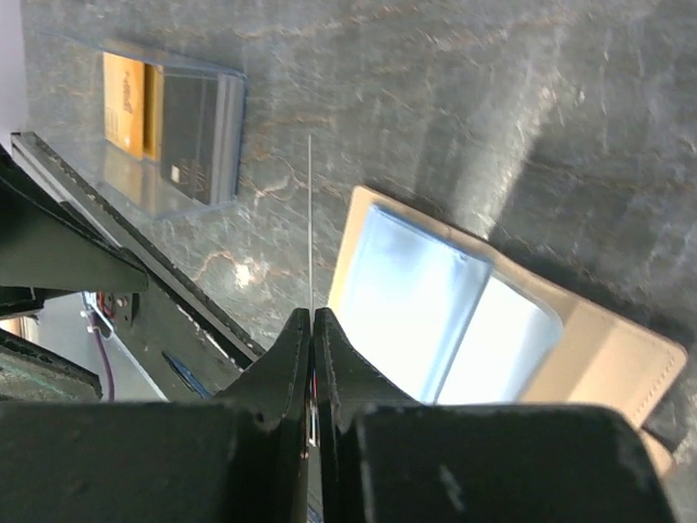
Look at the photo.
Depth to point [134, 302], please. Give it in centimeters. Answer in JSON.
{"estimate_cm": 48}
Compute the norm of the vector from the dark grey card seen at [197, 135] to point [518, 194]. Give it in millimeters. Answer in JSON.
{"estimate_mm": 211}
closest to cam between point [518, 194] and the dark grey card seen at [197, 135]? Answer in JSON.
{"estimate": "point [518, 194]"}
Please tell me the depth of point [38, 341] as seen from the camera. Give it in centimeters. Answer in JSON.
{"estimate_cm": 80}
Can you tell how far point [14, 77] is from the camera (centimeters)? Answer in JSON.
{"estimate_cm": 64}
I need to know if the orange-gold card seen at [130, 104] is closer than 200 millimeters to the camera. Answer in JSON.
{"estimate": false}
